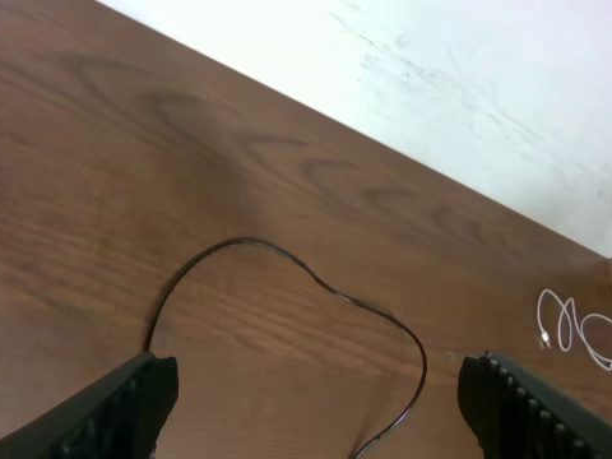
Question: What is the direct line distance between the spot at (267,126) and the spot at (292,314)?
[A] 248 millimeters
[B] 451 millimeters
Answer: [A]

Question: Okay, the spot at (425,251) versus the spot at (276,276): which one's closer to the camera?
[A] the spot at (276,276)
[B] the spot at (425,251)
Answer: [A]

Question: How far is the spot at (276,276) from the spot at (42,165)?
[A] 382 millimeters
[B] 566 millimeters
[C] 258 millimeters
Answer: [C]

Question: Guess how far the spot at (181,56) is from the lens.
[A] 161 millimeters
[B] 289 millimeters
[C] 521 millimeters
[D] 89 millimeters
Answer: [C]

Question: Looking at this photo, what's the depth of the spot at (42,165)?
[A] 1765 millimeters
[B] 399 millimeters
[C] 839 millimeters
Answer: [B]

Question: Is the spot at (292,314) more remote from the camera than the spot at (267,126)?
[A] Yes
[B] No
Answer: [B]

